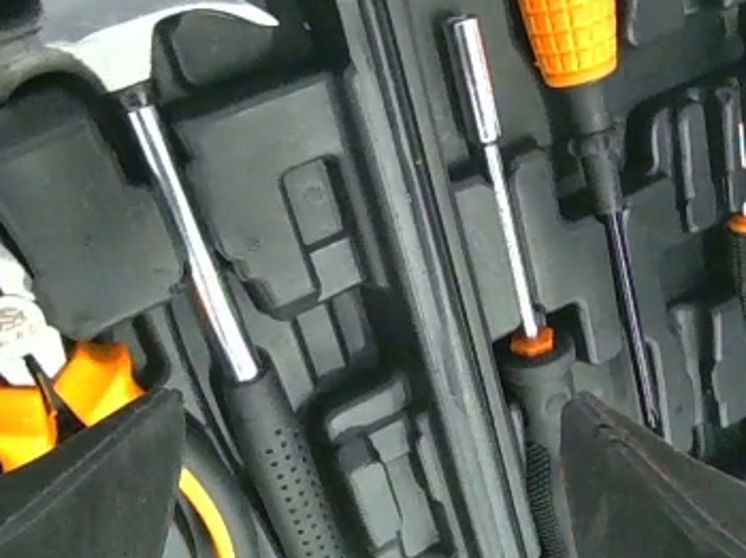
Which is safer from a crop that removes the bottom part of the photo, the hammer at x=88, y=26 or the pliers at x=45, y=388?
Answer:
the hammer
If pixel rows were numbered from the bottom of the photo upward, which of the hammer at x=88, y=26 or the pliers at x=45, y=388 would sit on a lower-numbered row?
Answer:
the pliers
